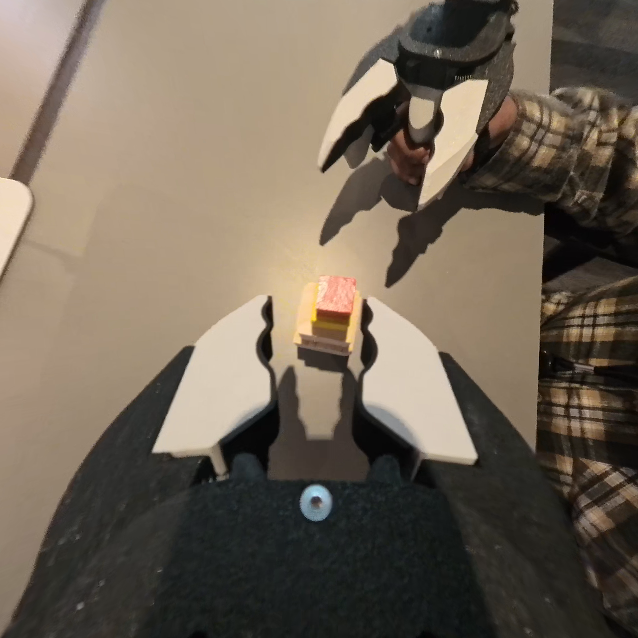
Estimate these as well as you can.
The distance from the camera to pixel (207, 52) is 33 centimeters.
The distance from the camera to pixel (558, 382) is 30 centimeters.
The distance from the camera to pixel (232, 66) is 33 centimeters.
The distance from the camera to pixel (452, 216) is 30 centimeters.
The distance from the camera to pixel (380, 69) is 20 centimeters.
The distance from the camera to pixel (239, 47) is 34 centimeters.
